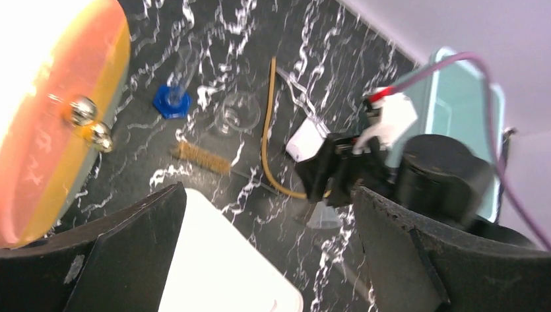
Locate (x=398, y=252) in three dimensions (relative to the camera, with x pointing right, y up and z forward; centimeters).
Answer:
(4.2, -3.3, 9.8)

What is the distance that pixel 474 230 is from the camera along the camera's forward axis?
0.264m

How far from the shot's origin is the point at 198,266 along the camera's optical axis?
42.5 centimetres

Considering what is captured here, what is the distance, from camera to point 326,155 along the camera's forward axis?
1.114ft

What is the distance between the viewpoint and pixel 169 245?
0.419 ft

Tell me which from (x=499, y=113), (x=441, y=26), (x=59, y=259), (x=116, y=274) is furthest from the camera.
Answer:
(x=441, y=26)

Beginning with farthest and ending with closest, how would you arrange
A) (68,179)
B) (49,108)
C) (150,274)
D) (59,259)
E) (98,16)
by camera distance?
1. (68,179)
2. (98,16)
3. (49,108)
4. (150,274)
5. (59,259)

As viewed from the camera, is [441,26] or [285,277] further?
[441,26]

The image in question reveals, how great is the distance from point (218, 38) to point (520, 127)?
918mm

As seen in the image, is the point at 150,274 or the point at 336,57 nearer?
the point at 150,274

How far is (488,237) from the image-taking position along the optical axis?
0.824 feet

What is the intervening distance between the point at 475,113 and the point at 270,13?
1.598 ft

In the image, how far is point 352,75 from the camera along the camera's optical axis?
2.007ft

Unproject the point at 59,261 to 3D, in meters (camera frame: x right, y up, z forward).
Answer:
(-0.048, -0.024, 0.062)

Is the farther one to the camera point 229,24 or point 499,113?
point 499,113

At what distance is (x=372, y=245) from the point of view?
0.123 m

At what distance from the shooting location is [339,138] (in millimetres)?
325

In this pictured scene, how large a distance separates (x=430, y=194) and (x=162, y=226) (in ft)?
0.707

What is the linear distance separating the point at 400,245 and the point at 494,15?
0.699 metres

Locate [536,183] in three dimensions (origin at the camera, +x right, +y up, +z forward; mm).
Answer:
(717, -74, 781)

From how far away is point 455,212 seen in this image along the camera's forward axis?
23.6 cm

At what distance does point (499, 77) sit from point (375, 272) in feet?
2.701

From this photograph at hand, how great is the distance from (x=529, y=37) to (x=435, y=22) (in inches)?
7.26
